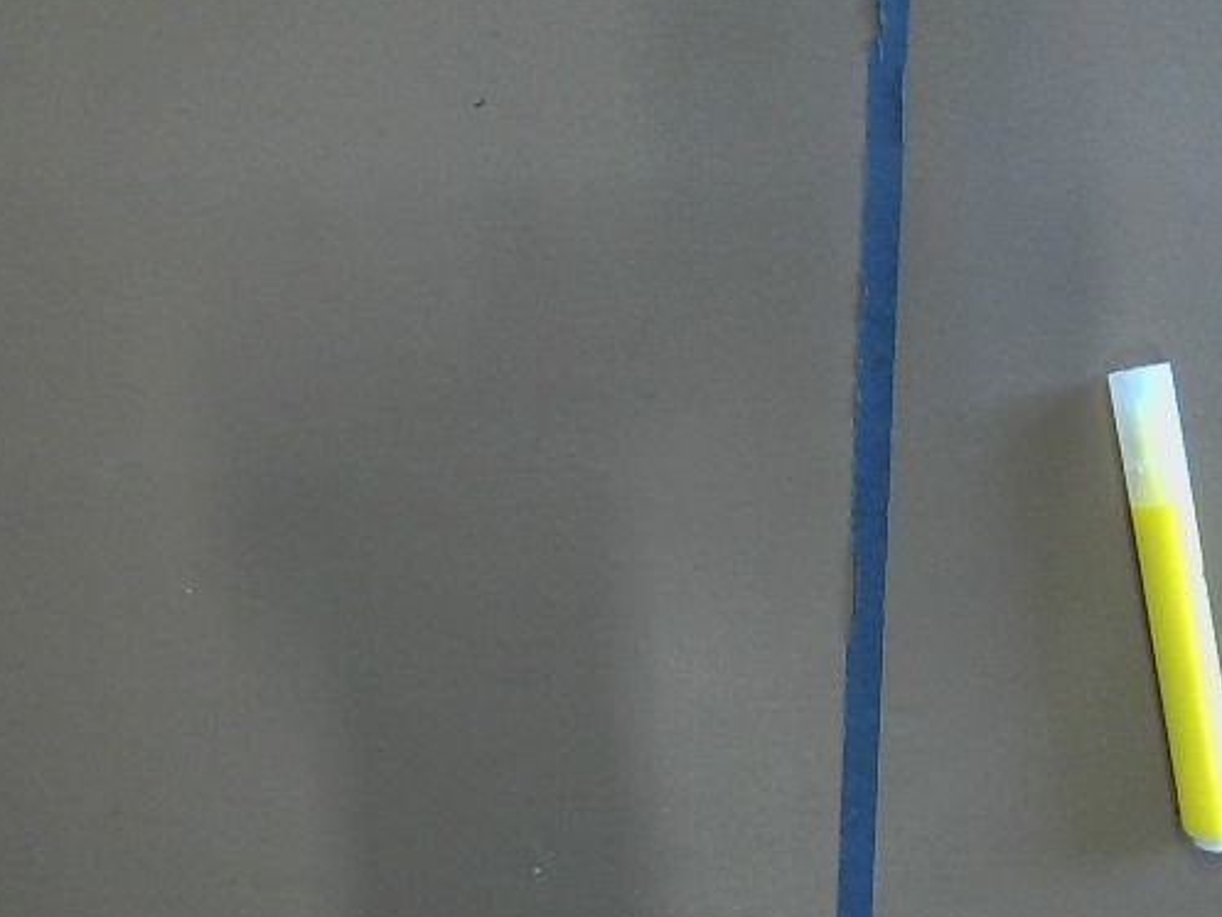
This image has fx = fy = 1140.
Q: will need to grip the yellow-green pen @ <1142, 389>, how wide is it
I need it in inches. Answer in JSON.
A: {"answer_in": 0.6}
